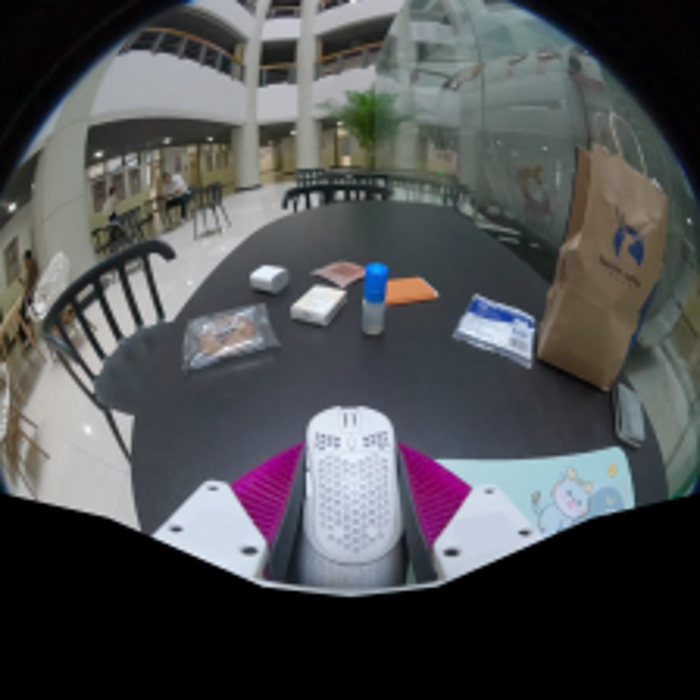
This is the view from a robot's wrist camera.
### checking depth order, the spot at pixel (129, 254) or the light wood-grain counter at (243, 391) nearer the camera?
Not in frame

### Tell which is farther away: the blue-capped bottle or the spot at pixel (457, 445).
blue-capped bottle

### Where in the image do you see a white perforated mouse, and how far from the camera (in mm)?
(348, 492), 109 millimetres

